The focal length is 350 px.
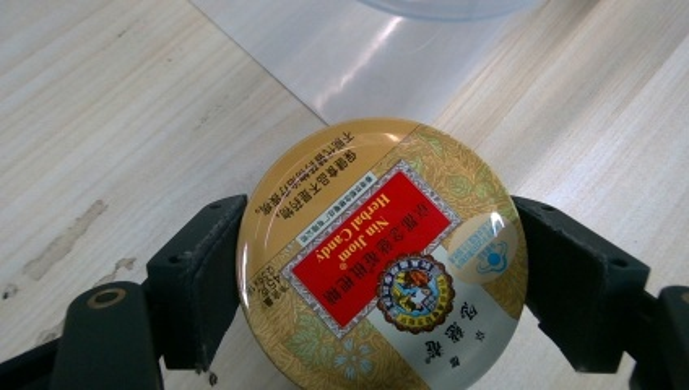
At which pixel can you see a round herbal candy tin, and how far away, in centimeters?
(379, 257), 7.8 centimeters

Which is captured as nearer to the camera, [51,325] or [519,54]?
[51,325]

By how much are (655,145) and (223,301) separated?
0.196 meters

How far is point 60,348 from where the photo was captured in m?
0.051

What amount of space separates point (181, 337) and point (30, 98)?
153 mm

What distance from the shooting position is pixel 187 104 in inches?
6.11

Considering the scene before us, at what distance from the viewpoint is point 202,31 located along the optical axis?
0.534 ft

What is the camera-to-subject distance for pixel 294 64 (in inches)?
6.35

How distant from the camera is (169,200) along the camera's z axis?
0.480 feet

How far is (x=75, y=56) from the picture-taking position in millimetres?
157

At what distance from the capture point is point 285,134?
15.4cm

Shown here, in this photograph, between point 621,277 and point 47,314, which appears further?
point 47,314

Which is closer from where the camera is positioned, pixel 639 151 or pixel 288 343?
pixel 288 343

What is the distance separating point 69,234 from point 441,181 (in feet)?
0.486

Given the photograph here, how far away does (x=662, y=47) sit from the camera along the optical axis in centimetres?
17.3

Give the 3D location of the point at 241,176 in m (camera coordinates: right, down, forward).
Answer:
(-0.044, -0.008, 0.150)

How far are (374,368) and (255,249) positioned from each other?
36mm

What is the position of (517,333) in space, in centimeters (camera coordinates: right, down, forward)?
(7.0, 5.6, 14.2)
